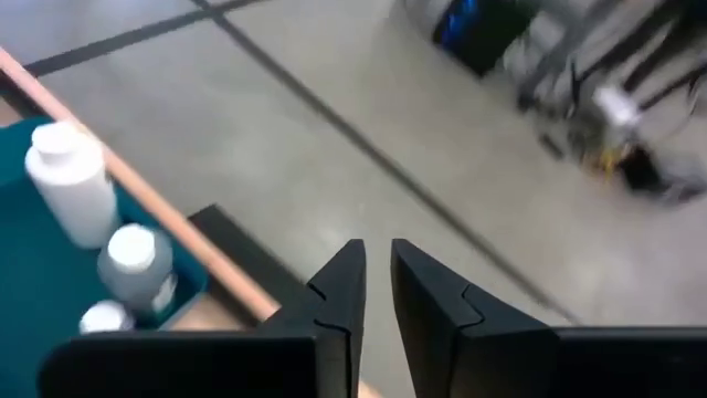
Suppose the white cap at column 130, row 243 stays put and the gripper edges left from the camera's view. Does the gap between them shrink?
yes
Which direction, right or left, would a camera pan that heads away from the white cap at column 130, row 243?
right
